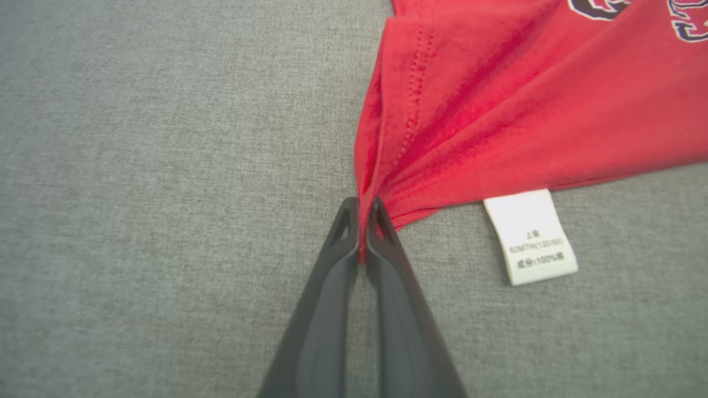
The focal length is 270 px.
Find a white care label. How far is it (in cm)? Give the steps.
Location: (530, 237)
Endpoints: (517, 194), (546, 279)
Apparent span = √((546 - 517)² + (279 - 194)²) = 90 px
Real span ≈ 3.2 cm
Depth = focal length × real span / apparent span = 270 × 3.2 / 90 = 9.6 cm
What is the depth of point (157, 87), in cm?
12.5
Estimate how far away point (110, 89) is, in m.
0.125
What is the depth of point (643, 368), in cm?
8.6
